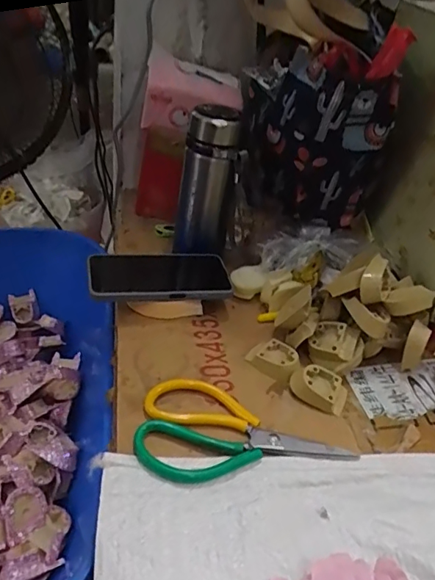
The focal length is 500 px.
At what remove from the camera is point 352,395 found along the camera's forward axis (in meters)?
0.508

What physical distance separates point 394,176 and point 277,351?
28.2 cm

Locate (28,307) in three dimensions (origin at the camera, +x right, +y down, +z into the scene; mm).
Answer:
(-308, 28, 809)

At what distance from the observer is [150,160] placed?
70.6 centimetres

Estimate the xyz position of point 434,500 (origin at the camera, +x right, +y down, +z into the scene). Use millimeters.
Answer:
(184, 179, 425)

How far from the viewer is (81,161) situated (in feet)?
4.779

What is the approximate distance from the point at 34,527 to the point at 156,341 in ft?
0.690

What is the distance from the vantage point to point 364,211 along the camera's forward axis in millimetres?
687

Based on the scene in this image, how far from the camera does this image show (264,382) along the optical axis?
514mm

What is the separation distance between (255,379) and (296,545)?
16.9cm

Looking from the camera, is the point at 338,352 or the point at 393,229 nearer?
the point at 338,352

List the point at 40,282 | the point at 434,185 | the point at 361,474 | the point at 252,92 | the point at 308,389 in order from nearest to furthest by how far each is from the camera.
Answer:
the point at 361,474
the point at 308,389
the point at 434,185
the point at 252,92
the point at 40,282

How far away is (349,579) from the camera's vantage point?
13.62 inches

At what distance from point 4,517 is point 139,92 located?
0.544 meters

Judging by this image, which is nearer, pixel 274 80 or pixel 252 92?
pixel 274 80

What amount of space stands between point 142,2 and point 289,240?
340 mm

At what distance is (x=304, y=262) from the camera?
61.2 cm

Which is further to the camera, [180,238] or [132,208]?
[132,208]

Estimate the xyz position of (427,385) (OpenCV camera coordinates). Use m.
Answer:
(0.224, 0.101, 0.532)

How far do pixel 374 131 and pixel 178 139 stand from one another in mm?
259

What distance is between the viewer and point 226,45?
0.709 metres

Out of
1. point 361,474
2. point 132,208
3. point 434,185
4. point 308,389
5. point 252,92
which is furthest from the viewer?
point 132,208

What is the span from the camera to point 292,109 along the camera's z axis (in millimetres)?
545
